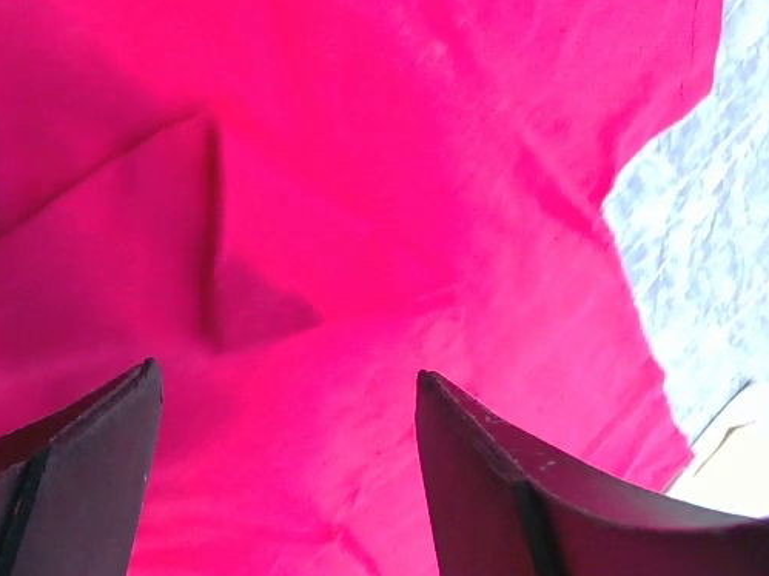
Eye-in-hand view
how much further does the gripper need to advance to be level with the red cloth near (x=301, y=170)
A rough figure will do.
=> about 0.07 m
